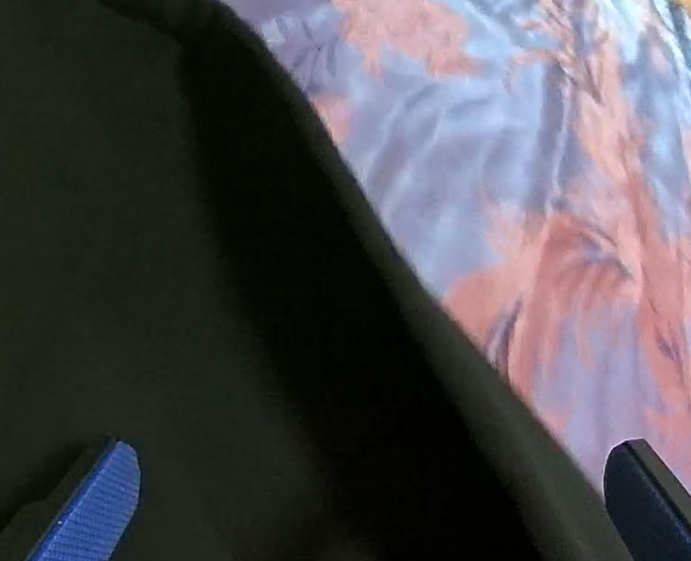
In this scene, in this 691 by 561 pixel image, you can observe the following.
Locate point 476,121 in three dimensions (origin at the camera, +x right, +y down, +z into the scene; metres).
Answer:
(0.057, -0.070, 0.237)

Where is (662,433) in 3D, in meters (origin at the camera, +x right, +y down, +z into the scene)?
(0.171, 0.083, 0.263)

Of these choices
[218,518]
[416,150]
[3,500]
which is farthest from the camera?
[416,150]

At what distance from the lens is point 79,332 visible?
0.404ft

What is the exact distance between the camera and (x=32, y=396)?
0.112m

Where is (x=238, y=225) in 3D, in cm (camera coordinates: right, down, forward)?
(-3.0, -1.5, 15.5)

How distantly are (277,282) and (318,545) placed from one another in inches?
2.91

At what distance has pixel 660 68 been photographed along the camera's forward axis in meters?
0.401

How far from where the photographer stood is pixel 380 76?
21.2 cm

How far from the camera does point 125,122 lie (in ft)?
0.472

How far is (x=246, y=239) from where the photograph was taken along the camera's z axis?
0.507ft

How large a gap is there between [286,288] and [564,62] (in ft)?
0.795

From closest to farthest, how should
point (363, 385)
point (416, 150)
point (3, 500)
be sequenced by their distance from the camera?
point (3, 500) < point (363, 385) < point (416, 150)

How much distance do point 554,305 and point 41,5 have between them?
228 millimetres

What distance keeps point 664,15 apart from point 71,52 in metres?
0.563

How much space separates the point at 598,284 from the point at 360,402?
0.160 meters

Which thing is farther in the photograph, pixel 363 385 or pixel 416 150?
pixel 416 150

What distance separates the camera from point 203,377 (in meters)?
0.139

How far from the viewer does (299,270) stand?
0.159 m

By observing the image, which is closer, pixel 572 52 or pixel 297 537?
pixel 297 537

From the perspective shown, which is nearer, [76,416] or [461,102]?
[76,416]

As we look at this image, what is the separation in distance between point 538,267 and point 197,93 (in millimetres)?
158

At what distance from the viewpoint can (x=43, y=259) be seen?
0.399 ft
